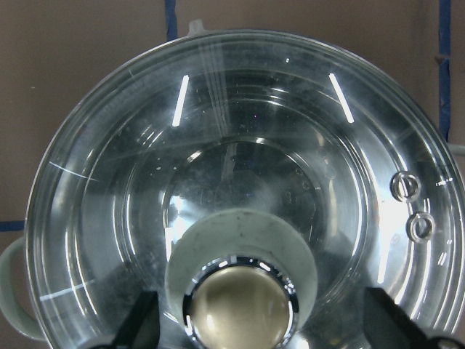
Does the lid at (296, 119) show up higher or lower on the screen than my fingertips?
In the image, the lid at (296, 119) appears higher than the fingertips.
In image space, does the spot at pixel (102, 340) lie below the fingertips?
Yes.
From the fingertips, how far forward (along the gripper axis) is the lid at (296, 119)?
Close to 9.1 cm.
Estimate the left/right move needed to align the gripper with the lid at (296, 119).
3.2 cm to the right, more or less.
